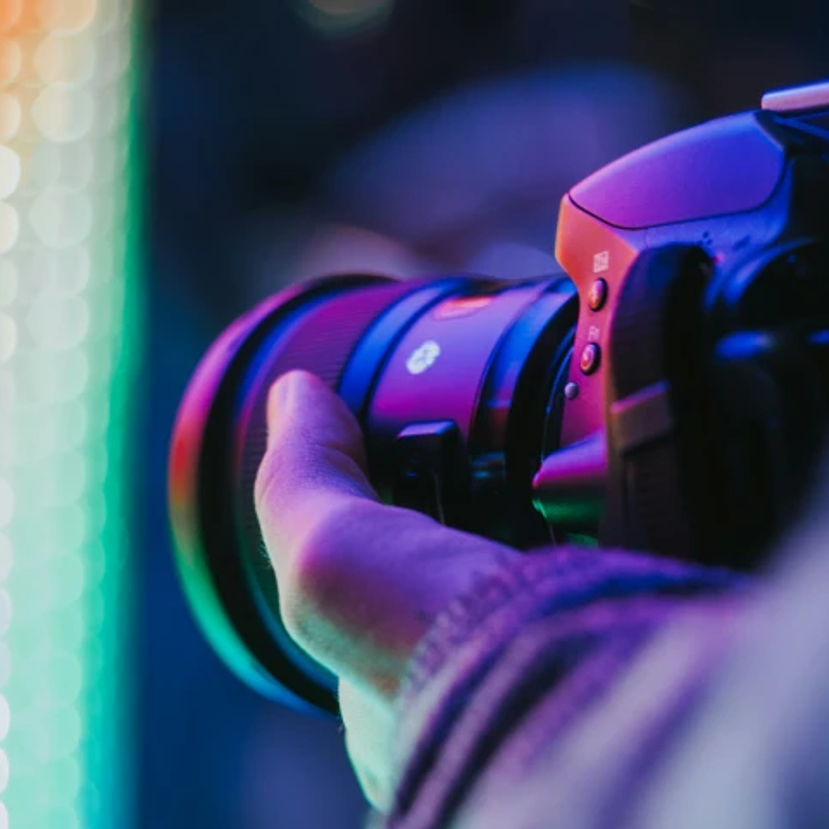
**I'd like to know the distance between the camera lens located at (411, 414) and the surface at (760, 276).
[A] 44 millimeters
[B] 21 millimeters
[C] 90 millimeters
[D] 10 millimeters**
[C] 90 millimeters

**Range to the surface at (431, 407)?
[A] 1055 millimeters
[B] 1849 millimeters
[C] 602 millimeters
[D] 344 millimeters**
[D] 344 millimeters

**Which of these two is further from the camera: the camera lens located at (411, 414), the surface at (783, 174)?
[A] the surface at (783, 174)
[B] the camera lens located at (411, 414)**
[B] the camera lens located at (411, 414)

**Let me know the depth of the surface at (760, 276).
[A] 273 millimeters
[B] 156 millimeters**
[A] 273 millimeters

**What depth would a depth sensor at the camera report for the surface at (336, 628)?
[A] 164 millimeters
[B] 273 millimeters**
[B] 273 millimeters

